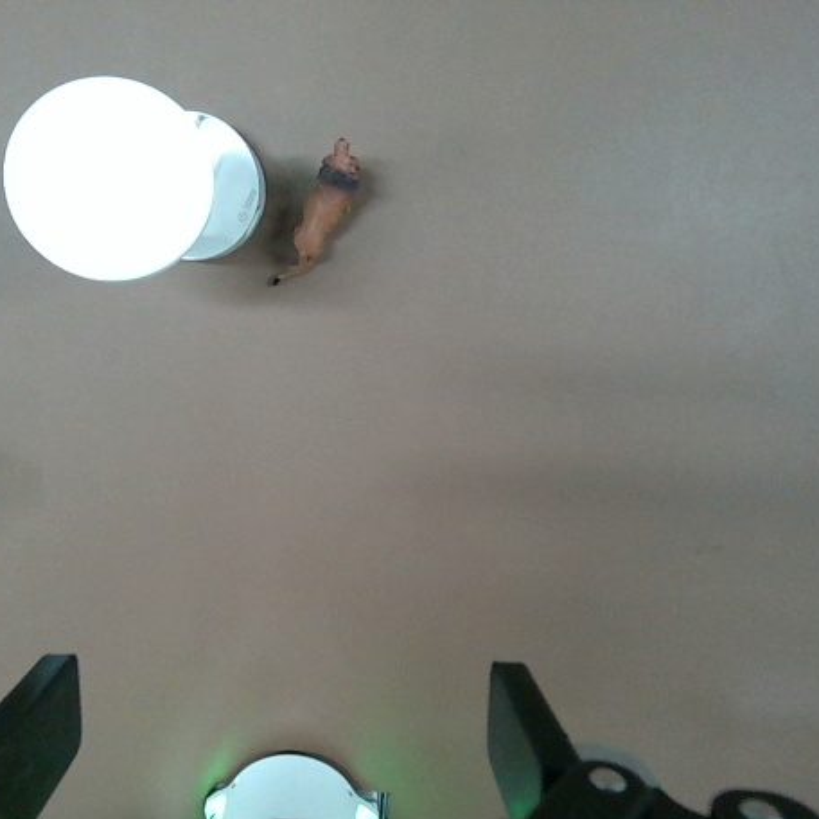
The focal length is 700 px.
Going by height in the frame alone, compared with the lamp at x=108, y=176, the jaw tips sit lower.
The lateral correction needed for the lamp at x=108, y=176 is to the left.
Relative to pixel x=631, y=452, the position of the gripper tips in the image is lower.
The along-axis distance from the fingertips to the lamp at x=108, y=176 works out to 9.6 inches.
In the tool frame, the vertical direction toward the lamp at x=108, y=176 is up.
